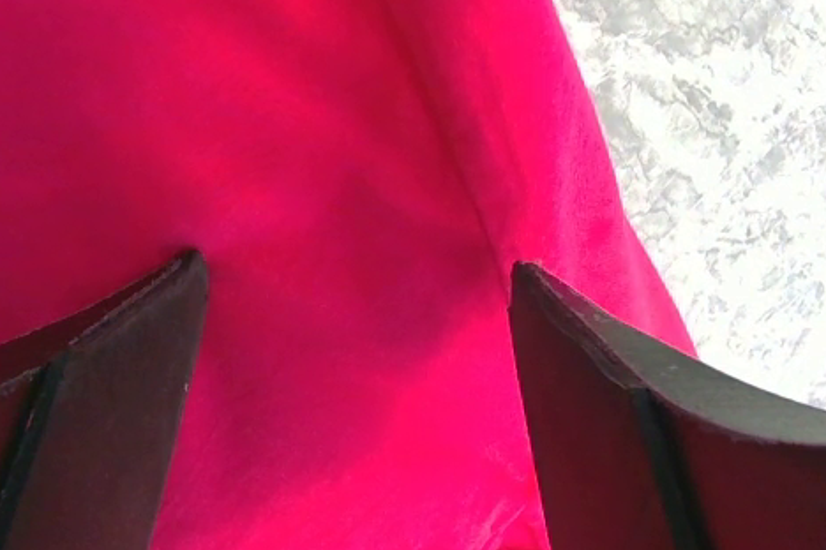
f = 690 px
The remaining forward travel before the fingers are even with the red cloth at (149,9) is 0.03 meters.
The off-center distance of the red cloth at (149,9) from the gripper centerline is 0.04 meters to the left.
